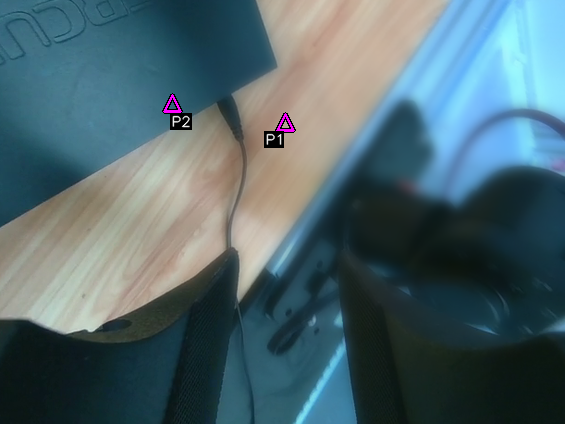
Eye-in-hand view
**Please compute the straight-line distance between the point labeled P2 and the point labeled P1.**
Roughly 3.4 in.

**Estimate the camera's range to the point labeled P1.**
Roughly 8.7 in.

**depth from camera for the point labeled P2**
Roughly 5.9 in.

